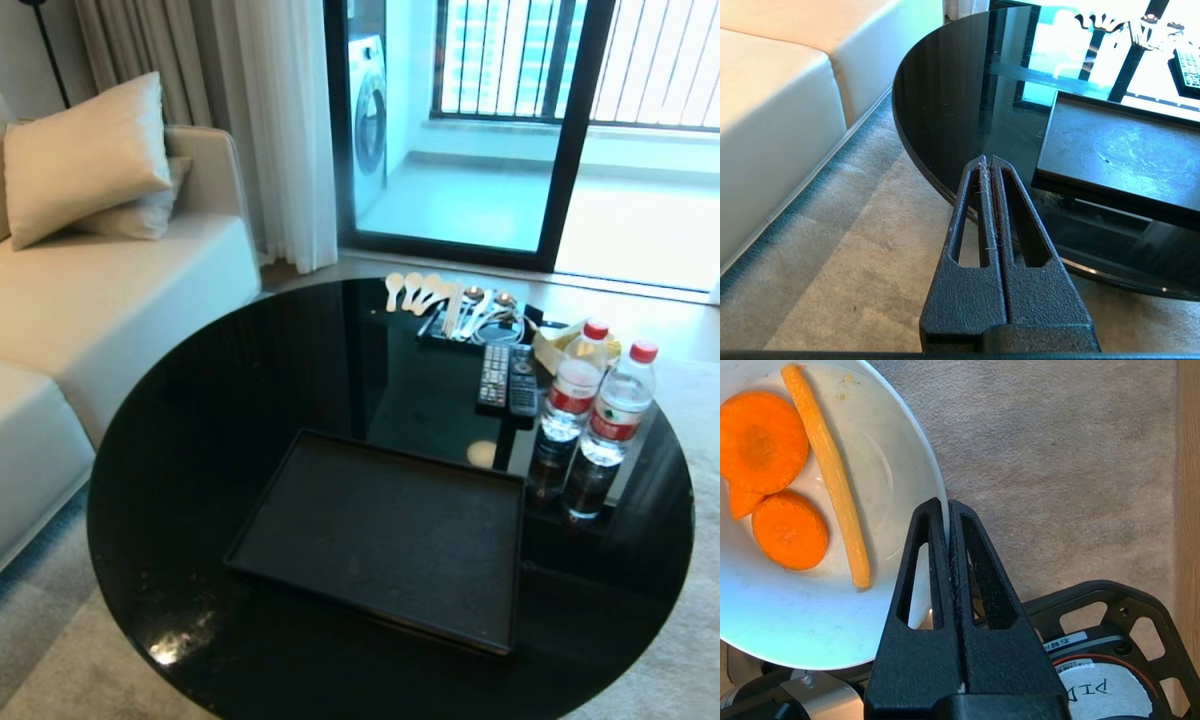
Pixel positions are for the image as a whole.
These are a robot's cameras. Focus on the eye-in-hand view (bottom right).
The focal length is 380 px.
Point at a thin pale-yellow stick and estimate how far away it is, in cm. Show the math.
Location: (827, 470)
Edges: (794, 364), (870, 586)
Apparent span = √((870 − 794)² + (586 − 364)²) = 235 px
True span ≈ 9.5 cm
Distance from the camera = focal length × true span / apparent span = 380 × 9.5 / 235 = 15.4 cm
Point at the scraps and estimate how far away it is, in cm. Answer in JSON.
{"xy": [760, 443], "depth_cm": 15.1}
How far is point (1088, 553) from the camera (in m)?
0.778
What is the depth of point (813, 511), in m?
0.163
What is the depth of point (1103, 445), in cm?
71.0
